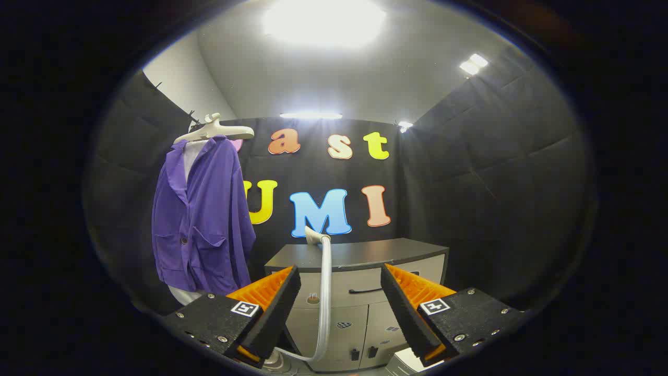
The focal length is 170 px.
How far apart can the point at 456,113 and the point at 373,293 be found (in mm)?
1002

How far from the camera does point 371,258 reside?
0.444 metres

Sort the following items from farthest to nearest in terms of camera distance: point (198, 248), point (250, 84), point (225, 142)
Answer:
point (250, 84)
point (225, 142)
point (198, 248)

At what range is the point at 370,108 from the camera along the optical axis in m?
2.730

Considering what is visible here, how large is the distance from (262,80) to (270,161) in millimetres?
2103

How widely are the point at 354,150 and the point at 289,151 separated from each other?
17.80 inches

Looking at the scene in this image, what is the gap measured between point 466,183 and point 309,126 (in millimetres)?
1149

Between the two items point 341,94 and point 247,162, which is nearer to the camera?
point 247,162

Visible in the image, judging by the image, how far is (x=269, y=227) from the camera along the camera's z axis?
0.925 meters

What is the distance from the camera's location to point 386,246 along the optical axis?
0.589 metres

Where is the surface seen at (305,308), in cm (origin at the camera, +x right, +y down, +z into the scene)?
(-8.6, 33.0, 33.6)

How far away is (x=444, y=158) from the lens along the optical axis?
2.638 feet

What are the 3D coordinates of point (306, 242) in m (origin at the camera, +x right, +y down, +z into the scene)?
(-0.188, 0.313, 0.931)

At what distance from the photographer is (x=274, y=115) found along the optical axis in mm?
2836

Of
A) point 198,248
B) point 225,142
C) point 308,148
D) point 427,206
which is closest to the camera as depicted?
point 198,248

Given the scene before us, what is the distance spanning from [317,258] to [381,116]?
329.0 cm

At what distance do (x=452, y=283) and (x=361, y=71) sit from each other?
9.450 ft

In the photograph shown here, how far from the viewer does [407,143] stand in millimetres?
1156

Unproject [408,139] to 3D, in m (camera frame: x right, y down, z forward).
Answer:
(0.521, -0.471, 1.142)

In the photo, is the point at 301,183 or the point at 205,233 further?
the point at 301,183

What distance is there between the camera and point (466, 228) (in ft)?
2.085

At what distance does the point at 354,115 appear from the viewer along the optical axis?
2.965 metres
